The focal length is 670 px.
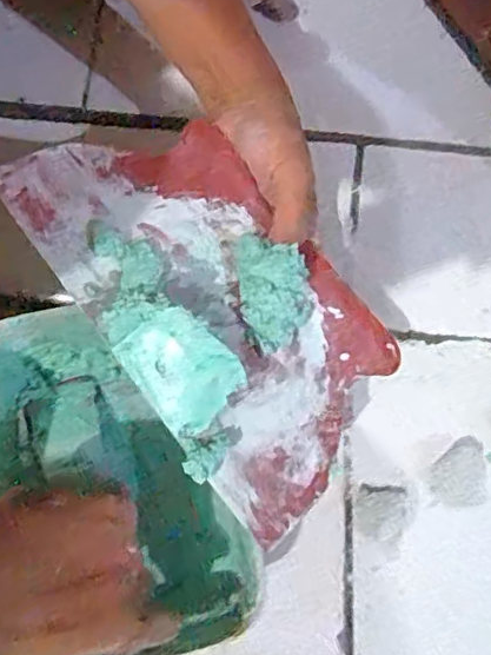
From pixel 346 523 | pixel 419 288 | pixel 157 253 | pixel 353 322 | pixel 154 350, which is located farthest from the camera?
pixel 419 288

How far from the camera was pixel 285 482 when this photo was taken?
0.320 m

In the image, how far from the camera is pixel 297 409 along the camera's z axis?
342 millimetres

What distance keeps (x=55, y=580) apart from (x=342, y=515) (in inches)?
7.82

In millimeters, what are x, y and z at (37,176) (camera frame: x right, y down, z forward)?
(-100, -73, 315)

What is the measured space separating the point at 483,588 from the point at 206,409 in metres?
0.256

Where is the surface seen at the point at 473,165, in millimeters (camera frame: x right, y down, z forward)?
(162, -116, 486)

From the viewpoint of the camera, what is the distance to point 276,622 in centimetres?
42.5

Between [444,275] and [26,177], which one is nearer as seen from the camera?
[26,177]

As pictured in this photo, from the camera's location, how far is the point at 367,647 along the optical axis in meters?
0.421

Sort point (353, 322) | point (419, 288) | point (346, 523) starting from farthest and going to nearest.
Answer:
1. point (419, 288)
2. point (346, 523)
3. point (353, 322)

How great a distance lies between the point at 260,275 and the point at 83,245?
0.091 metres

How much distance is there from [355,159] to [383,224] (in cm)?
5.0

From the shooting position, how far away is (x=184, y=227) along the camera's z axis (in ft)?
1.155

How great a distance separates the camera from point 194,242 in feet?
1.155

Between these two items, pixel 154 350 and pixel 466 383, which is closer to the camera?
pixel 154 350

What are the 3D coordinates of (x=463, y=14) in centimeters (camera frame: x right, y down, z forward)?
(15.7, -22.6, 48.9)

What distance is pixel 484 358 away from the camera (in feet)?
1.615

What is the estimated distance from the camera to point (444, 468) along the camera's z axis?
1.520ft

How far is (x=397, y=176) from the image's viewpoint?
1.598ft

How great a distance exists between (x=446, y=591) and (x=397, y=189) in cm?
27.3

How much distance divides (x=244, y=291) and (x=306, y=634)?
22.5 centimetres
